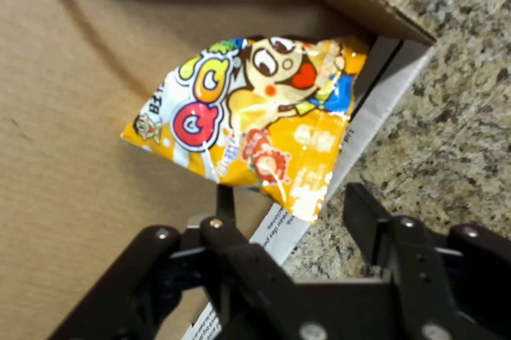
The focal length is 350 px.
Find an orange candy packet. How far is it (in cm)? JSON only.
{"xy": [255, 113], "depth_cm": 13.9}
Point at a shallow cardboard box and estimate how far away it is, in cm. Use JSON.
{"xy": [19, 198], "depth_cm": 18.8}
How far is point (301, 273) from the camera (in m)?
0.26
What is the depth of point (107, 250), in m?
0.22
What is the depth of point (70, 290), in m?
0.23
